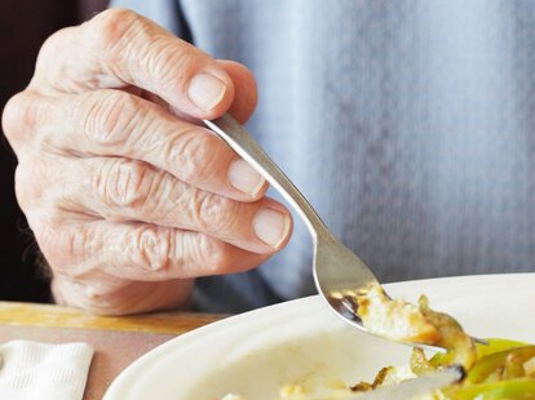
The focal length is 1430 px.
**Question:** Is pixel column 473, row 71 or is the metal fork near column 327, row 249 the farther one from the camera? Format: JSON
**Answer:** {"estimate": "pixel column 473, row 71"}

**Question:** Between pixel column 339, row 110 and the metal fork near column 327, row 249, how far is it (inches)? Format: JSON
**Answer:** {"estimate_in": 8.4}

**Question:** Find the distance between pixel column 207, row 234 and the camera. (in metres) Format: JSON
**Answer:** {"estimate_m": 0.588}

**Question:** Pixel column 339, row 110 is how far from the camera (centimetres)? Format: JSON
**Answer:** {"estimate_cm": 75.2}

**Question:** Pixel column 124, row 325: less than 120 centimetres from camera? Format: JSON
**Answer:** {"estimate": true}

